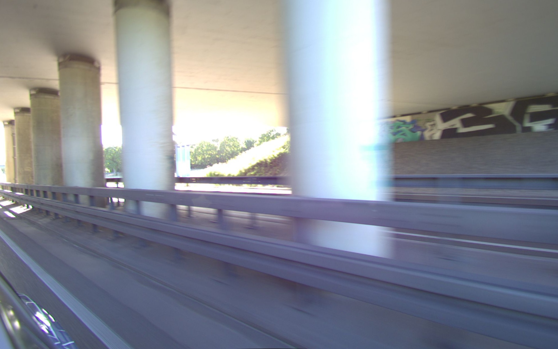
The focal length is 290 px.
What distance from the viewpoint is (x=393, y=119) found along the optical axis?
26.2m

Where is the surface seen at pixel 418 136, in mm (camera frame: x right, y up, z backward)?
(12318, 3062, -24857)

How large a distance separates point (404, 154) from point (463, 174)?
20564 mm

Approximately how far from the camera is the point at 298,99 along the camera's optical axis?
337 cm

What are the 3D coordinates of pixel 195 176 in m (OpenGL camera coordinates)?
(-2.30, -0.09, -8.42)

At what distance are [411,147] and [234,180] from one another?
20.5 meters

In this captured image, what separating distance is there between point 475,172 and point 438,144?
2106cm

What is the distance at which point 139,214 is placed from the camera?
9.40 meters

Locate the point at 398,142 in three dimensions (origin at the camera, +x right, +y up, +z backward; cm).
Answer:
(1066, 257, -2496)

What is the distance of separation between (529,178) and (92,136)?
11894 millimetres

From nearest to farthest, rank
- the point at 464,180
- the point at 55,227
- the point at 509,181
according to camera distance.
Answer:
the point at 509,181 → the point at 464,180 → the point at 55,227

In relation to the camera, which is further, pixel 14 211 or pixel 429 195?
pixel 14 211

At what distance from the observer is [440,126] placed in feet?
77.8

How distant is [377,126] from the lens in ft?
89.2

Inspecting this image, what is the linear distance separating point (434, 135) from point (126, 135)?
79.3 feet

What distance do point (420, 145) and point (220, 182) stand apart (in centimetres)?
2056

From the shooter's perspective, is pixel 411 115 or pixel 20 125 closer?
pixel 20 125

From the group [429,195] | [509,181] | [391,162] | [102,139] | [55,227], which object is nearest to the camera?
[429,195]

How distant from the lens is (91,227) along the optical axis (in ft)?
34.2

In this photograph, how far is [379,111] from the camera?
24.2 metres

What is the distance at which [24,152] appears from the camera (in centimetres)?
1709

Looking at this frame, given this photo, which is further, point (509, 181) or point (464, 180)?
point (464, 180)

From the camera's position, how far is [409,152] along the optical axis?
76.1 ft
